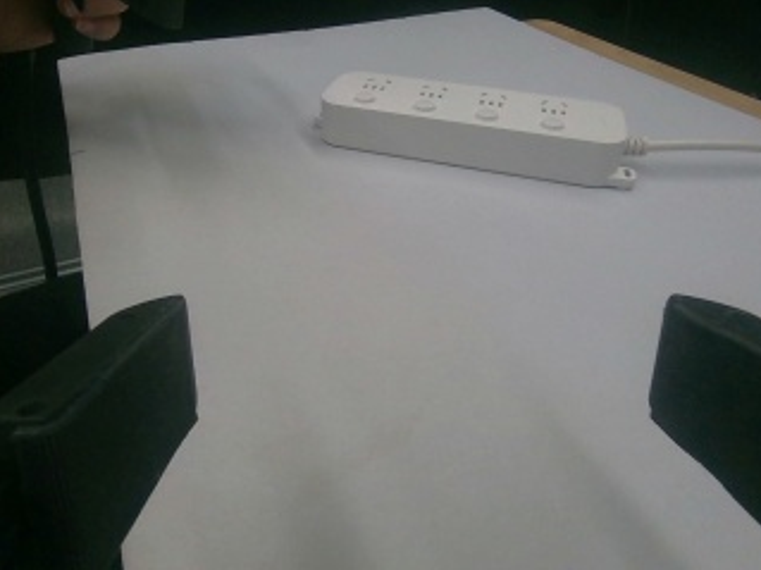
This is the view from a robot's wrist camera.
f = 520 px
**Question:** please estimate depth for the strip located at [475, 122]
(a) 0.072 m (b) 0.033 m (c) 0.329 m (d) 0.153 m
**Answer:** c

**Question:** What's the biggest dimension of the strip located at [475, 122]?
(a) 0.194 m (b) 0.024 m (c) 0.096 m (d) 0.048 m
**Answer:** a

